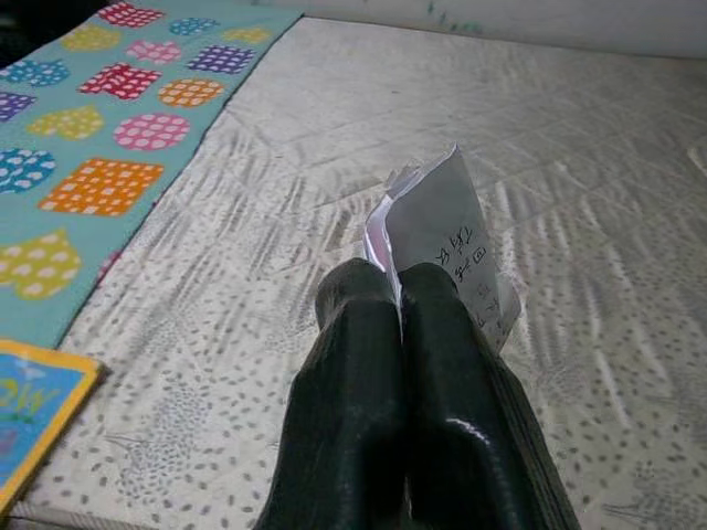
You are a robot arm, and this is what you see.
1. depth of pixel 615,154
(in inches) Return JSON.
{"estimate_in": 32.9}
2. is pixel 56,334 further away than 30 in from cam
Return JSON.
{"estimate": false}
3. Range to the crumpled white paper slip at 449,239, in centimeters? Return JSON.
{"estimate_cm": 12.0}
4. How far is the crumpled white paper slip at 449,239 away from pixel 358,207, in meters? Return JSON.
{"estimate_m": 0.559}
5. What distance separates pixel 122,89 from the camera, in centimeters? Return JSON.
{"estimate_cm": 89.0}
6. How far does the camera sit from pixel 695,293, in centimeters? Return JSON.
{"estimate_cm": 58.9}
